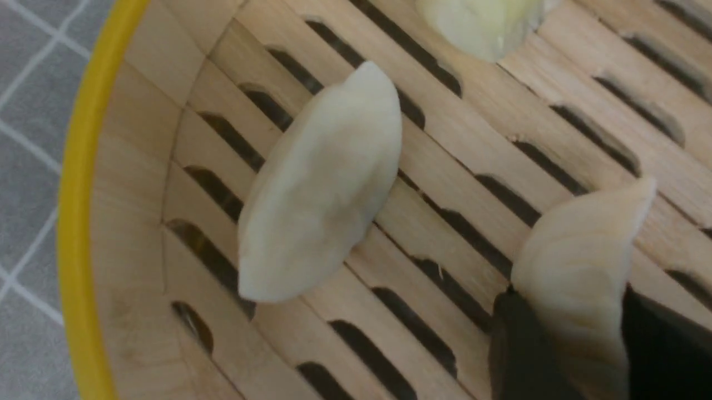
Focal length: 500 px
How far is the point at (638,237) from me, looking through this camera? ~5.2 inches
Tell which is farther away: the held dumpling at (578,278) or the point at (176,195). the point at (176,195)
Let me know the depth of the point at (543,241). ~4.7 inches
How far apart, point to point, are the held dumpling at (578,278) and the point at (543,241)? ~0.5 inches
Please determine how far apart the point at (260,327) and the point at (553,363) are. ~3.3 inches
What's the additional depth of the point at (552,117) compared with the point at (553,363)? ~2.2 inches
